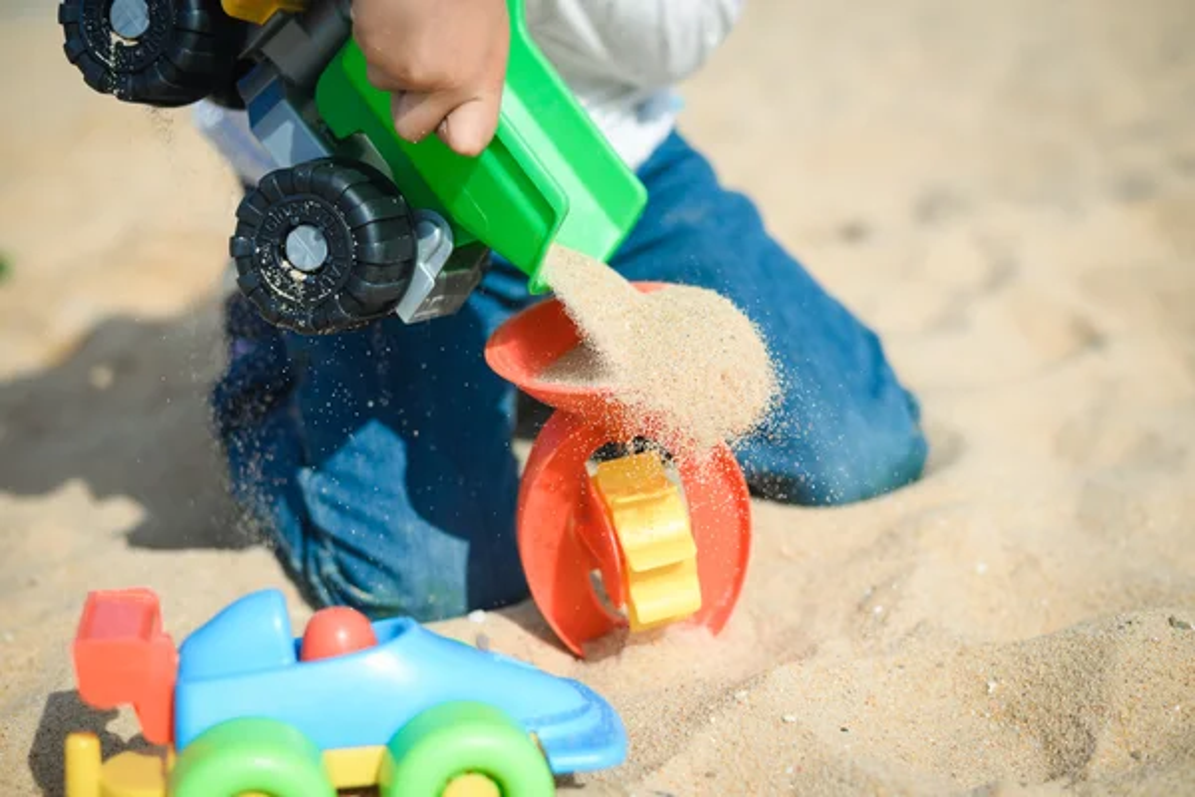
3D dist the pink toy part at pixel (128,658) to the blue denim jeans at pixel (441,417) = 0.375 meters
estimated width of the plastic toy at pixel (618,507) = 0.130 meters
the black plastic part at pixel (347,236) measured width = 0.094 meters
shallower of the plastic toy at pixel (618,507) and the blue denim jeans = the plastic toy
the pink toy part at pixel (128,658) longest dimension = 0.075 meters
